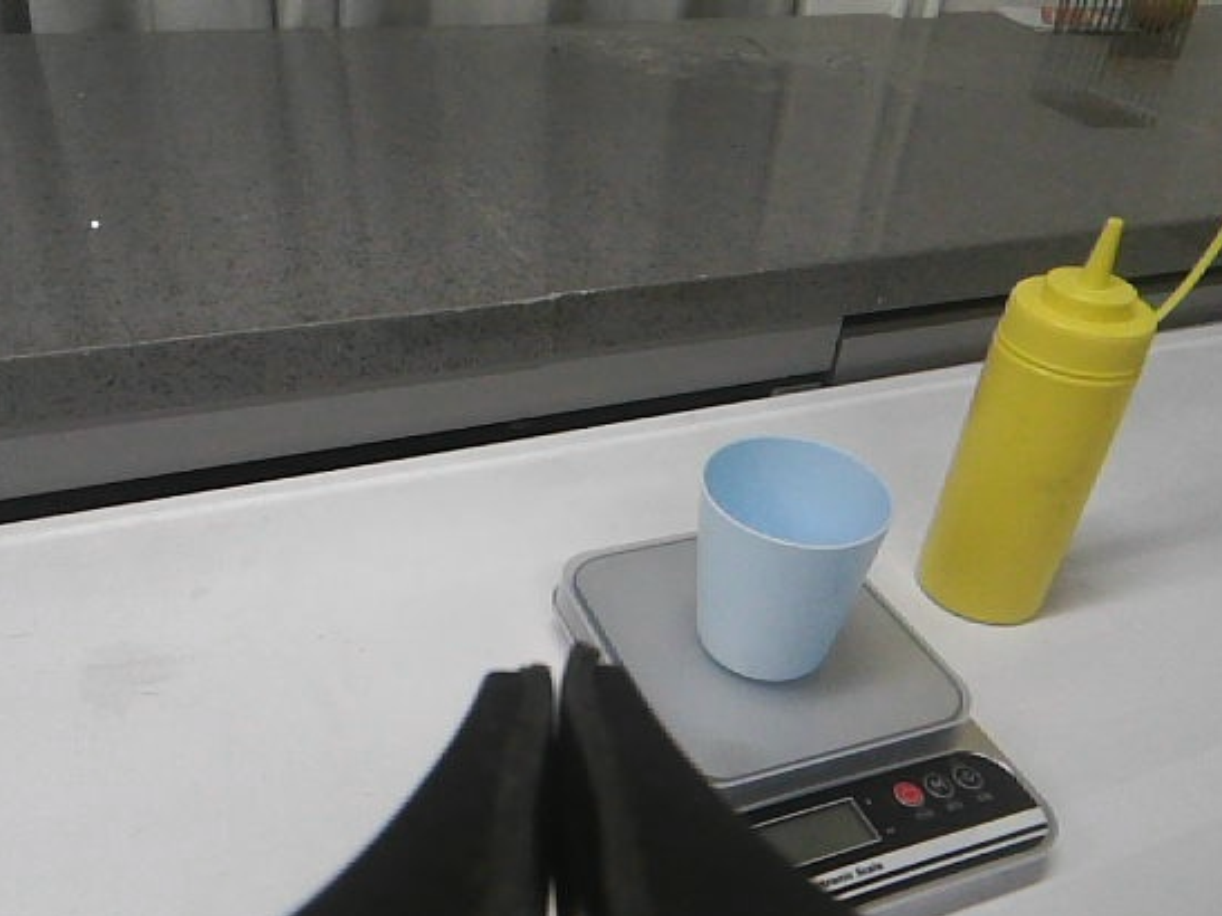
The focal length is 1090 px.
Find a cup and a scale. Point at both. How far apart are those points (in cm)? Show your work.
Cup: pixel (791, 508), depth ~ 45.9 cm
Scale: pixel (861, 769), depth ~ 44.3 cm
Difference across the image ~ 10.7 cm
Depth difference = 45.9 - 44.3 = 1.6 cm
Total distance = sqrt(difference across the image**2 + depth difference**2) = sqrt(10.7**2 + 1.6**2) = 10.8 cm
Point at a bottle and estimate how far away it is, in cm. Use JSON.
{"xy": [1075, 334], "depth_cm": 45.6}
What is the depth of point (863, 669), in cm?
47.1
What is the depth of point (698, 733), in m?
0.44
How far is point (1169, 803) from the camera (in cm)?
46.4
